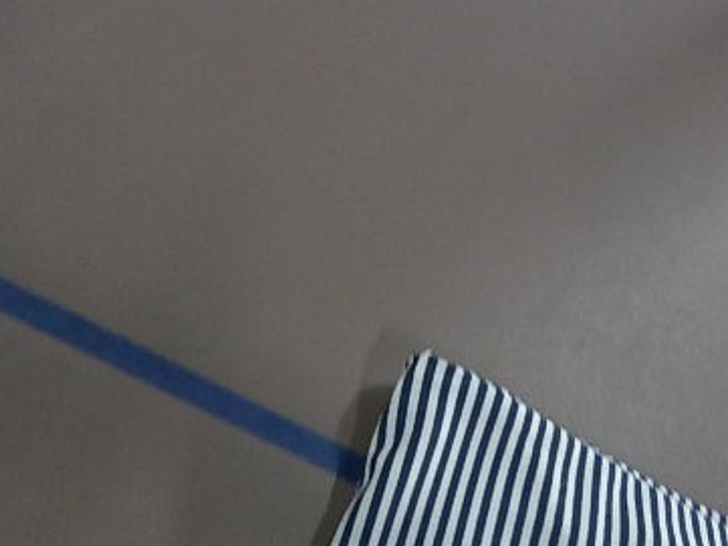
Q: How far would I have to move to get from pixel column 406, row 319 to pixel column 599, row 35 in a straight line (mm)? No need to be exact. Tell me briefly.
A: The real-world distance between pixel column 406, row 319 and pixel column 599, row 35 is approximately 179mm.
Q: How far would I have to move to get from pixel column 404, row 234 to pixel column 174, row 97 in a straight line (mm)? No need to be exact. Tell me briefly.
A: The real-world distance between pixel column 404, row 234 and pixel column 174, row 97 is approximately 99mm.
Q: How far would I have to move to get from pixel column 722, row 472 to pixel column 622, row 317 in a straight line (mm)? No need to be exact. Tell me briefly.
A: The real-world distance between pixel column 722, row 472 and pixel column 622, row 317 is approximately 71mm.
